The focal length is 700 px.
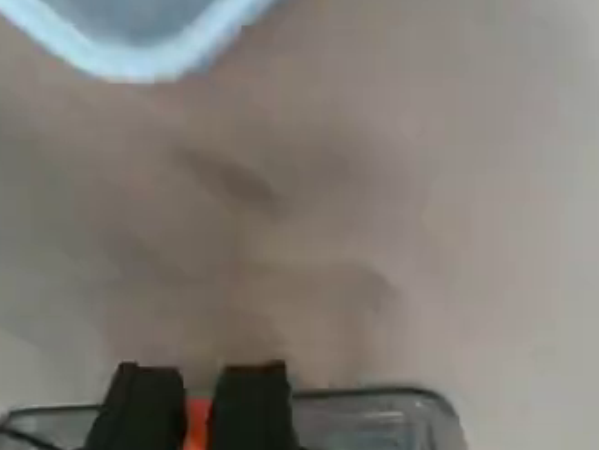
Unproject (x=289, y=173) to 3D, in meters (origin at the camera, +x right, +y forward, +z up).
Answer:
(-0.003, 0.215, 0.016)

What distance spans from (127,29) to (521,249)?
14.3 centimetres

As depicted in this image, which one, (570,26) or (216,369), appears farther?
(216,369)

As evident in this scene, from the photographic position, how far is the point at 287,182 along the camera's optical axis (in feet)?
0.71

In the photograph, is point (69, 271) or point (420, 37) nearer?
point (420, 37)

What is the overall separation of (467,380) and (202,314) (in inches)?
4.12

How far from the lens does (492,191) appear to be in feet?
0.73

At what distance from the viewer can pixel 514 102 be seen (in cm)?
20.3

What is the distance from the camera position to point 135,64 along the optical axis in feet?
0.62

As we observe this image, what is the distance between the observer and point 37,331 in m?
0.26

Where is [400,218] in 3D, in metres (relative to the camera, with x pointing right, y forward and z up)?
(0.032, 0.228, 0.002)

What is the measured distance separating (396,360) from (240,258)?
2.96 inches

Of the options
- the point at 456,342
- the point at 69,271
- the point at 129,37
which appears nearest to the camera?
the point at 129,37

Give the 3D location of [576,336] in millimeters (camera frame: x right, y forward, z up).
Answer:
(99, 263, -40)

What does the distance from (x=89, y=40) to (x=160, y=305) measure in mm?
102

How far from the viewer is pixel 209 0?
0.18 meters

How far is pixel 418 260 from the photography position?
0.24 m

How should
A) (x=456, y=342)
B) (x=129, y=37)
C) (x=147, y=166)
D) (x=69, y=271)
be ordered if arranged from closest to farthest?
1. (x=129, y=37)
2. (x=147, y=166)
3. (x=69, y=271)
4. (x=456, y=342)

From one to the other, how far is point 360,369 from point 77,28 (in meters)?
0.16

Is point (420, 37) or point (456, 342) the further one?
point (456, 342)

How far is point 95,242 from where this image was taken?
0.23 meters

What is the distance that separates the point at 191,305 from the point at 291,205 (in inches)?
2.19

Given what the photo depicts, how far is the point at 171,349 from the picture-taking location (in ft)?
0.86
